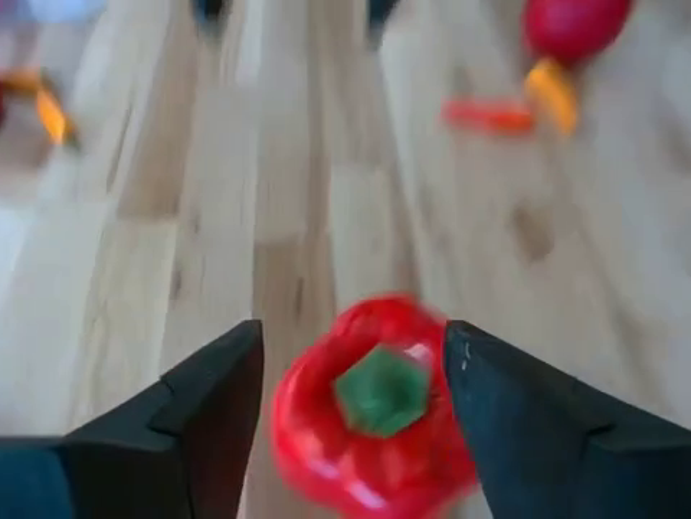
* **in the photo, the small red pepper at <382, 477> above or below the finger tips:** Below.
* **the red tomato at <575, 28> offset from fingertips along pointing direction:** 22.5 cm.
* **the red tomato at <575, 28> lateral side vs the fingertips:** Right.
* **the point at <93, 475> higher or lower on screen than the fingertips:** Lower.
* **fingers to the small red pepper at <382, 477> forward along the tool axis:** 0.5 cm.
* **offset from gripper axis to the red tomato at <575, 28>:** 15.0 cm right, 9.5 cm up.
